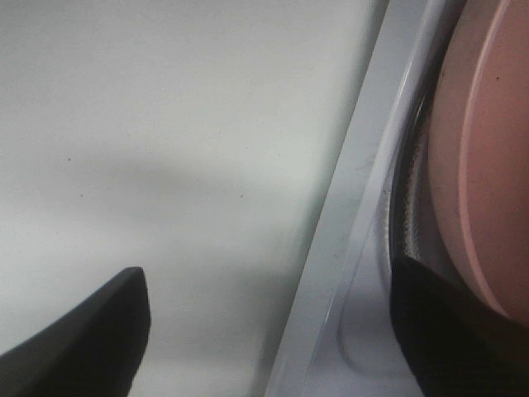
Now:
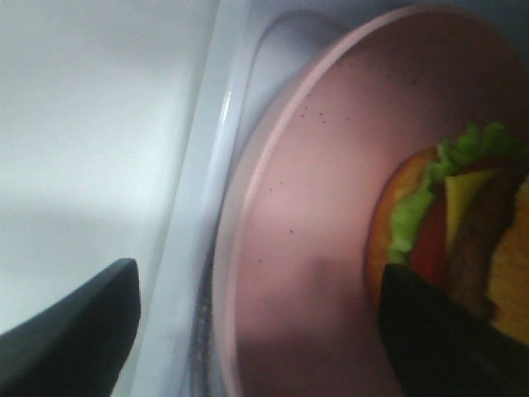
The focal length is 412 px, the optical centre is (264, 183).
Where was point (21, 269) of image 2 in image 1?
[238, 104]
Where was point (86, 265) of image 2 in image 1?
[286, 112]
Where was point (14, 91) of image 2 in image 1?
out of view
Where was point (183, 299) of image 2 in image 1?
[394, 135]
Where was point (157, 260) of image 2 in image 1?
[343, 120]
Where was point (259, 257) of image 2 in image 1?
[479, 101]
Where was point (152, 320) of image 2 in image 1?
[347, 162]
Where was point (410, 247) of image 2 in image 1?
out of view
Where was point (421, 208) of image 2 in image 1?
out of view
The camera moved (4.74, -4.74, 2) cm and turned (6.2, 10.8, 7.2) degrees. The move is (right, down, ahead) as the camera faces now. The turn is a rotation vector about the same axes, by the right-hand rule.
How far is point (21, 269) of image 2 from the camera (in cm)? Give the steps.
In image 1: (238, 104)
Lens distortion: small
Corrected for the turn = (238, 104) rotated by (-6.2, -10.8, -7.2) degrees = (152, 157)
Parallax in x = 152 - 21 = 131 px
Pixels from centre = 152 - 264 = -112 px
Depth = (focal length × move right - pixels from centre × move ahead) / parallax = (412 × 4.74 - (-112) × 2) / 131 = (1952.88 - (-224)) / 131 = 2176.88 / 131 = 16.6 cm
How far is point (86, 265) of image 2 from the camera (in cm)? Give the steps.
In image 1: (286, 112)
Lens distortion: small
Corrected for the turn = (286, 112) rotated by (-6.2, -10.8, -7.2) degrees = (202, 160)
Parallax in x = 202 - 86 = 116 px
Pixels from centre = 202 - 264 = -62 px
Depth = (focal length × move right - pixels from centre × move ahead) / parallax = (412 × 4.74 - (-62) × 2) / 116 = (1952.88 - (-124)) / 116 = 2076.88 / 116 = 17.9 cm
